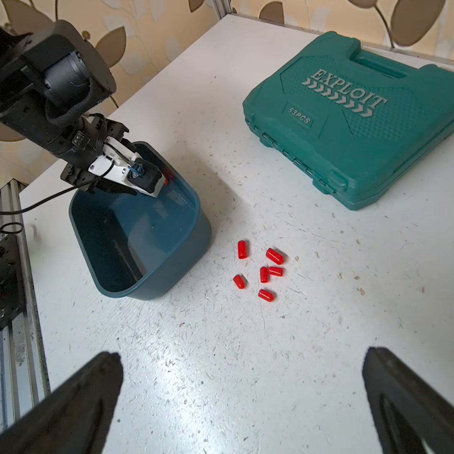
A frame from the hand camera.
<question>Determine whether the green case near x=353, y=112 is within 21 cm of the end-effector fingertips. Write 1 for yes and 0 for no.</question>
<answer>0</answer>
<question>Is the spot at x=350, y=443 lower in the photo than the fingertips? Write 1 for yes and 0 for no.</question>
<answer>1</answer>
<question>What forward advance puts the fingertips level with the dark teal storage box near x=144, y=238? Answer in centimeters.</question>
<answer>29</answer>
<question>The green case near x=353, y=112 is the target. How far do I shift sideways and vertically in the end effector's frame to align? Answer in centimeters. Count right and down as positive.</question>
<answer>14, -6</answer>
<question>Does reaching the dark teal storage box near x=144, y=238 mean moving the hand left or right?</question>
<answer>left</answer>
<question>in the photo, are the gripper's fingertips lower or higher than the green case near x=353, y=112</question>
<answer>lower</answer>
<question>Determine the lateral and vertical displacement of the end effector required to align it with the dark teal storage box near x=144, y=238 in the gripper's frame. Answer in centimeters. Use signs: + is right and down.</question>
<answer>-15, 12</answer>
